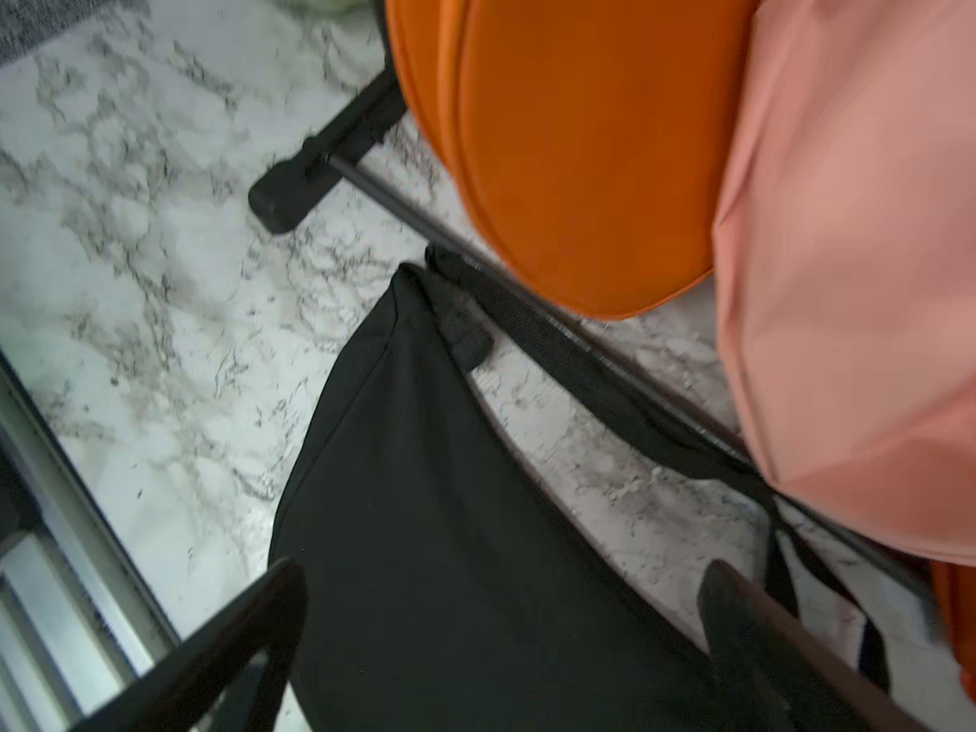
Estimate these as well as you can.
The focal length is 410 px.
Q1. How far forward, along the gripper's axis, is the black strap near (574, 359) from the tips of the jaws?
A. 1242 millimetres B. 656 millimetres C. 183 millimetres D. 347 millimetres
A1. C

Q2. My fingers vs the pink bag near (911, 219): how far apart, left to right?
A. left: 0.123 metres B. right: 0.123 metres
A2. B

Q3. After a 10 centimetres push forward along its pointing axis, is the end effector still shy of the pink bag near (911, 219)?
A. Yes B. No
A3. B

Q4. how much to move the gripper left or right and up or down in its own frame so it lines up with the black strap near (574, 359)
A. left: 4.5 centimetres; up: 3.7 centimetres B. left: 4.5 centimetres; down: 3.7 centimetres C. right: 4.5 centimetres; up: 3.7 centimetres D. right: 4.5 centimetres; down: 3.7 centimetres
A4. D

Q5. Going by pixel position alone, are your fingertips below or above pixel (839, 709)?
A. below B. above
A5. B

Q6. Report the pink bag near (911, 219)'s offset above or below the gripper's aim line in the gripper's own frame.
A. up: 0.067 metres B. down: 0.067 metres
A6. A

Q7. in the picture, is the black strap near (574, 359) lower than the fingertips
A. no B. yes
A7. A

